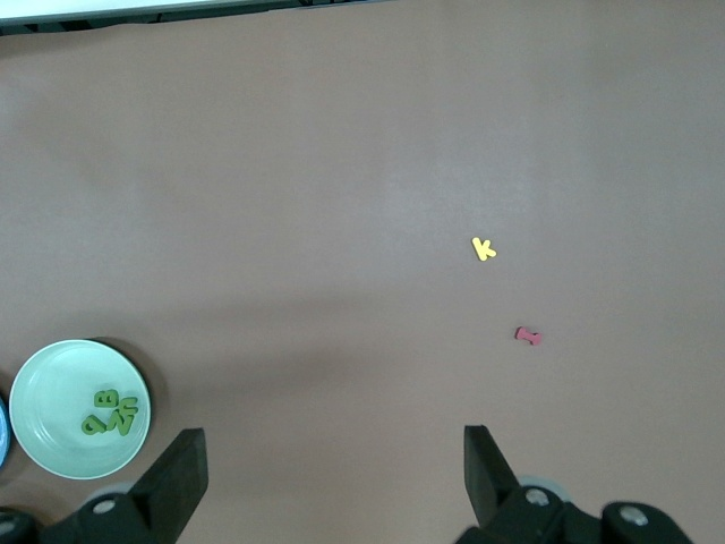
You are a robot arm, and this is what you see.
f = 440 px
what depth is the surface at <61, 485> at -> 64.4 cm.
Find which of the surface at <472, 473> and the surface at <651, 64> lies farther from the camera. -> The surface at <651, 64>.
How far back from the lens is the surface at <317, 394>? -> 62.1 cm.
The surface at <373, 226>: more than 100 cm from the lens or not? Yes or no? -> No.
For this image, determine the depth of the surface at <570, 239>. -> 59.6 cm.
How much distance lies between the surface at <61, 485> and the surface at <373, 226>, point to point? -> 59.8 cm.
